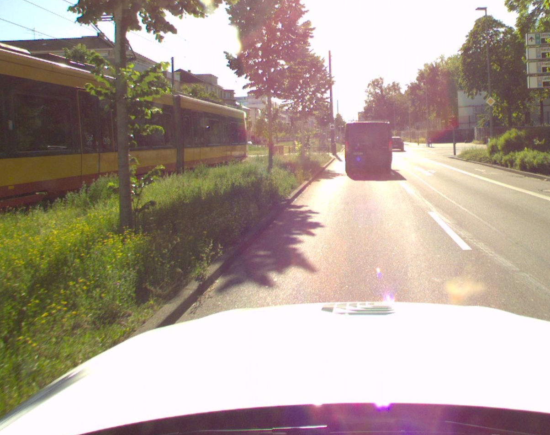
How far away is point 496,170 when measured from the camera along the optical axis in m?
17.9

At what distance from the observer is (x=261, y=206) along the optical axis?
918 cm

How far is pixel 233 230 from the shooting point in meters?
6.55

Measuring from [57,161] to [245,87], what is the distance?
23.2ft

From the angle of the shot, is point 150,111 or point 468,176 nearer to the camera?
point 150,111

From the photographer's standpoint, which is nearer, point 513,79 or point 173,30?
point 173,30

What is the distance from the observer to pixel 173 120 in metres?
17.3

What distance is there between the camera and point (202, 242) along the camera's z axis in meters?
5.90

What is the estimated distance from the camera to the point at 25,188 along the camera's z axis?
10006mm

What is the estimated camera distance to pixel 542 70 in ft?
49.7

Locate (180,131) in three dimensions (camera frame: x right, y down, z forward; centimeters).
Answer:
(-360, -338, 1810)

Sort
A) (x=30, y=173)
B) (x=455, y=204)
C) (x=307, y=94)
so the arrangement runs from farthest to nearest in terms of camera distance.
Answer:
(x=307, y=94), (x=30, y=173), (x=455, y=204)

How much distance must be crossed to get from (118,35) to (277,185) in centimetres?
658

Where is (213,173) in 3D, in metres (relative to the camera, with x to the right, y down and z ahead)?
(-1.99, -1.53, 15.70)

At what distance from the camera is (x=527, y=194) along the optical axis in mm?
10297

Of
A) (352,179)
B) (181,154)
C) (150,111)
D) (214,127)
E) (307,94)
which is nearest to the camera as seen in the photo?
(150,111)

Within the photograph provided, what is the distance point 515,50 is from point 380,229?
20455 mm

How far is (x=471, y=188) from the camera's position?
12225 millimetres

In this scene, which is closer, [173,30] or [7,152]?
[173,30]

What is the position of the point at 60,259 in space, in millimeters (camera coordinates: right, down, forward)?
(-2163, 370, 5218)

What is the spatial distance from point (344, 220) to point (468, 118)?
70.9 metres

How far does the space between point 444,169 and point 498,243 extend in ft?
47.2

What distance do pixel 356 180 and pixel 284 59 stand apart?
15.8ft
